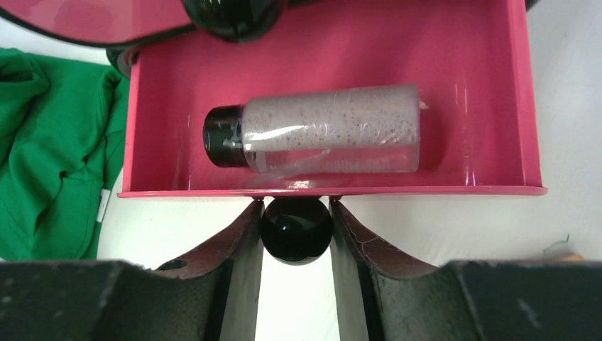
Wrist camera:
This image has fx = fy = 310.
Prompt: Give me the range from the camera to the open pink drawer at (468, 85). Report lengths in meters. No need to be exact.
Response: Looks like 0.13 m.

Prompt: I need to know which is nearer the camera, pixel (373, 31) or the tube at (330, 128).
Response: I'd say the tube at (330, 128).

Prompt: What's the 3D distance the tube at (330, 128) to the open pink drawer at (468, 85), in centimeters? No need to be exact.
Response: That's roughly 7 cm.

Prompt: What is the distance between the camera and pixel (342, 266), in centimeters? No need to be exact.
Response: Looks like 10 cm.

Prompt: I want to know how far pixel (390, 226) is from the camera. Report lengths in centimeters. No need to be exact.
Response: I'd say 21 cm.

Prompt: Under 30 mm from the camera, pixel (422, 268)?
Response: No

